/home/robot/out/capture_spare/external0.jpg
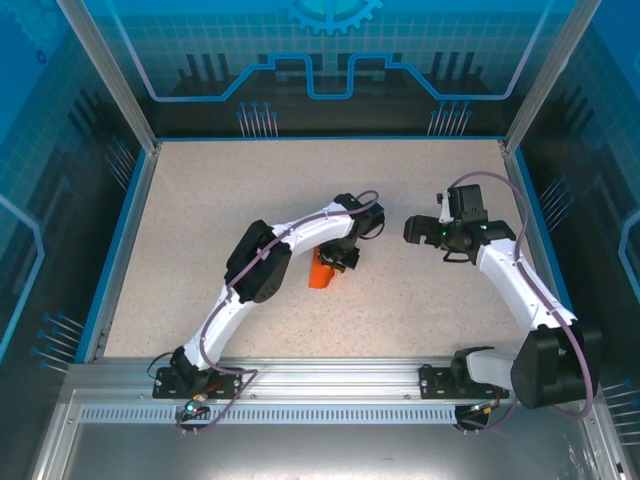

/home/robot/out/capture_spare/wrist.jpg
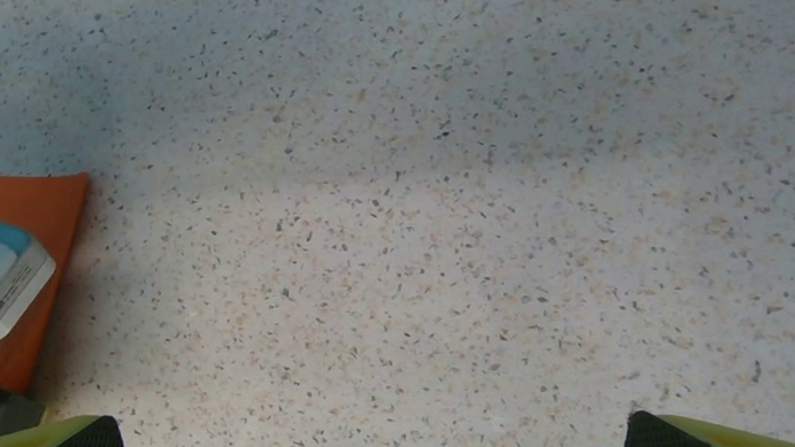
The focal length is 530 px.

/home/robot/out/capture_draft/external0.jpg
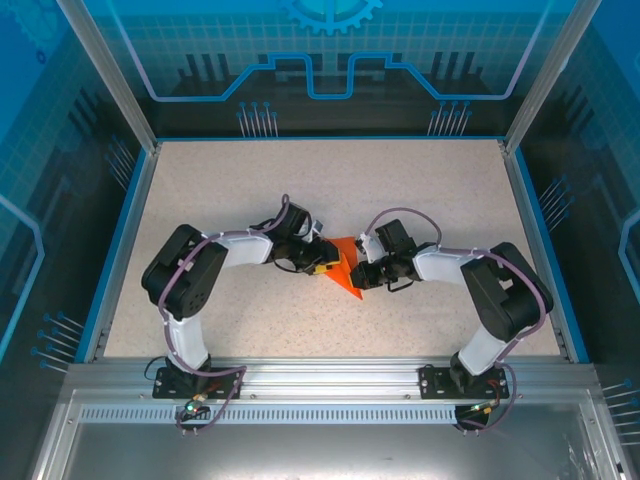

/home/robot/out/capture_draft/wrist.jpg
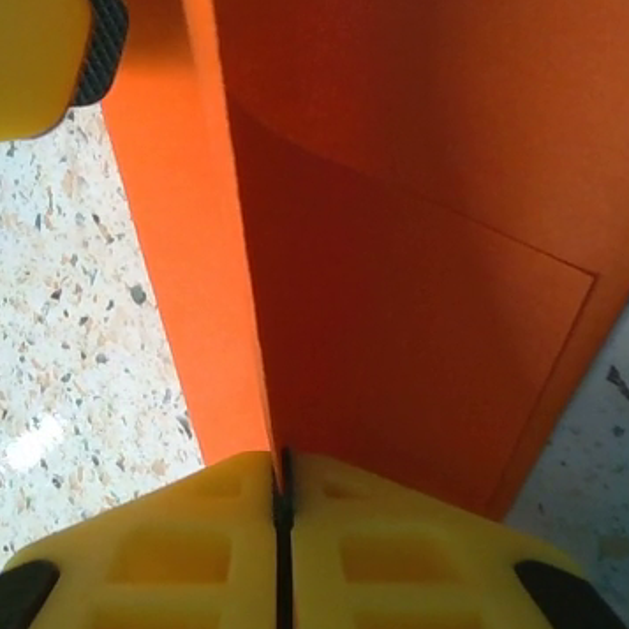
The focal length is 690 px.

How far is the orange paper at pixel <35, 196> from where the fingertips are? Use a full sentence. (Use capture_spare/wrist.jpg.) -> From the fingertips, the distance to the orange paper at pixel <35, 196> comes to 26.9 centimetres.
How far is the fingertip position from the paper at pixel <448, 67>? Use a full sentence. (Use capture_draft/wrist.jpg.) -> The gap between the jaw tips and the paper at pixel <448, 67> is about 5.9 centimetres.
